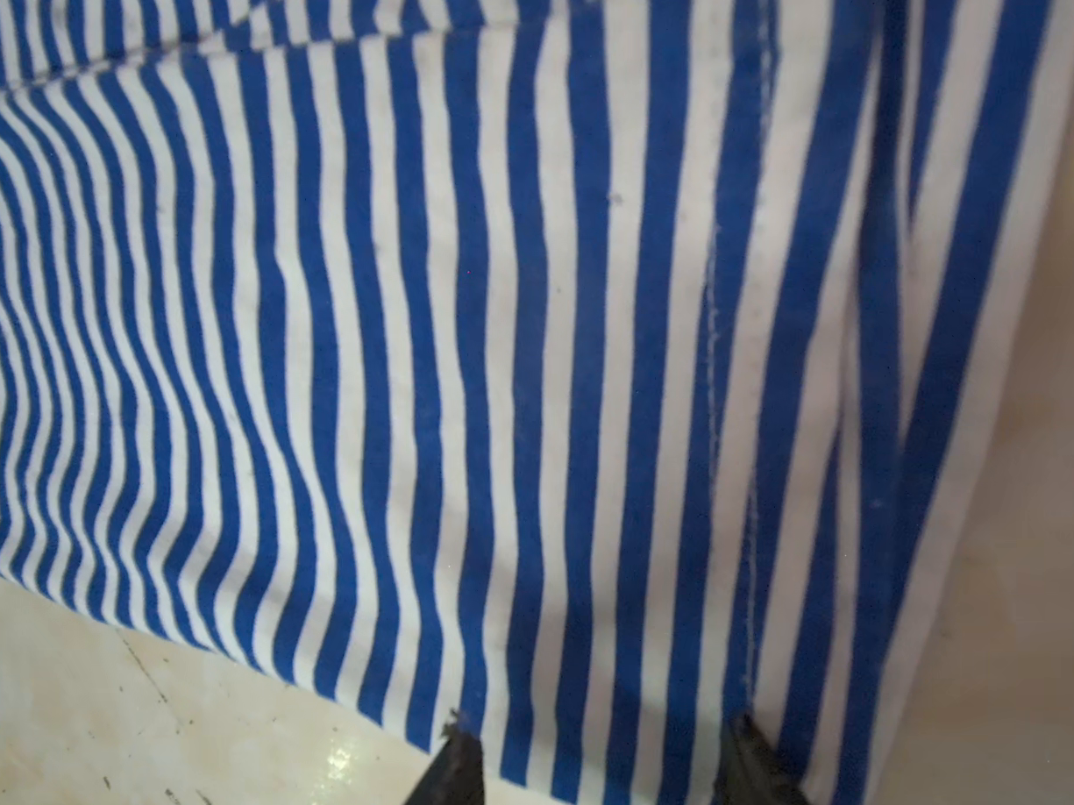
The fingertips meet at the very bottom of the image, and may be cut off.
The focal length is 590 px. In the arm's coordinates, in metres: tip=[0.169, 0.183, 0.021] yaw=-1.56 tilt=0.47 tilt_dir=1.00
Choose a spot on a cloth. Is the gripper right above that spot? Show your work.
Cloth: at (404, 302)
Where the gripper would land: (615, 720)
Error right in the picture ≈ -0.035 m
Error up in the picture ≈ 0.066 m
Picture right, in the arm's axes = (cos(yaw), sin(yaw)) = (cos(-1.56), sin(-1.56)) = (0.011, -1.000)
Picture up, in the arm's axes = (-sin(yaw), cos(yaw)) = (1.000, 0.011)
Move = error right × picture right + error up × picture up = -0.035 × (0.011, -1.000) + 0.066 × (1.000, 0.011) = (0.066, 0.036) m
New position = tip + move = (0.169, 0.183) + (0.066, 0.036) = (0.235, 0.219) m
Distance to move = √(0.066² + 0.036²) = 0.075 m
Lined up (within 0.02 m)? 0.075 ≥ 0.02, so no
